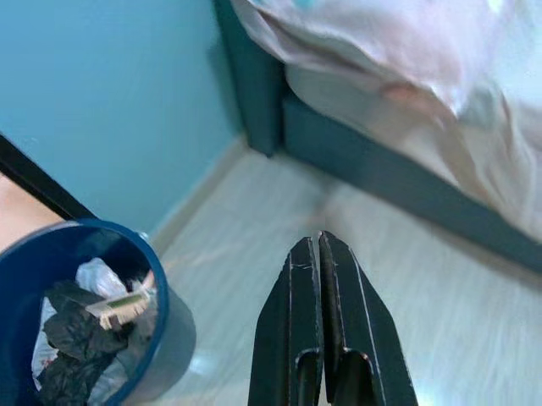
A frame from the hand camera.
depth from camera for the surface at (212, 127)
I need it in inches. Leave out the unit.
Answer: 31.1
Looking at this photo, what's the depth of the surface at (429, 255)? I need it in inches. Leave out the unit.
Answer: 31.3
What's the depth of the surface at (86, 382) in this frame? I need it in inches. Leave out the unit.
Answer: 20.0
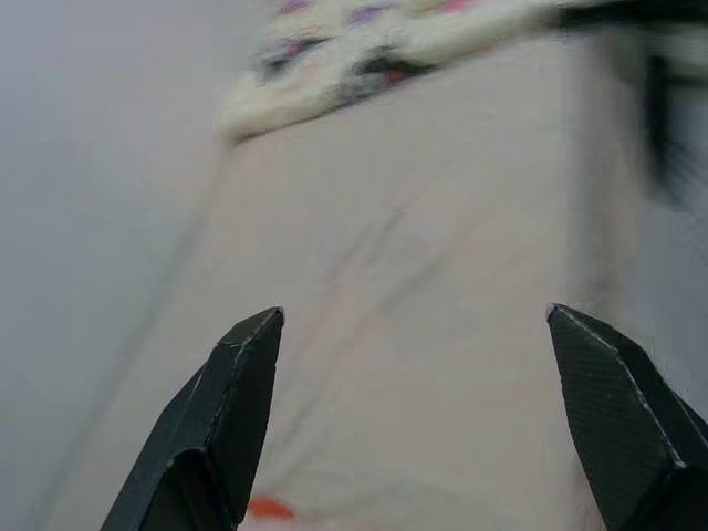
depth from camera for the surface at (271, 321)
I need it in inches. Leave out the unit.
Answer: 4.1
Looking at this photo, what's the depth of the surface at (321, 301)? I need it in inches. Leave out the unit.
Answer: 27.4
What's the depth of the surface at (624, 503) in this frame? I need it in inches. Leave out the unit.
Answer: 3.0
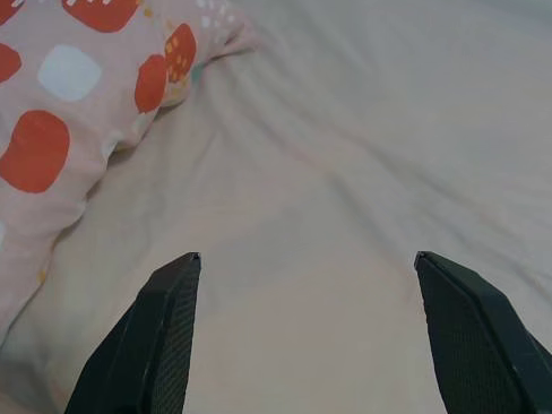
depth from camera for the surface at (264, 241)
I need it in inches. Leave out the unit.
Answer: 18.1
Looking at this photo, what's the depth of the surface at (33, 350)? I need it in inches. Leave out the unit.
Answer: 14.2
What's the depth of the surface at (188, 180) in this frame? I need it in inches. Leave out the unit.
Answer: 19.3
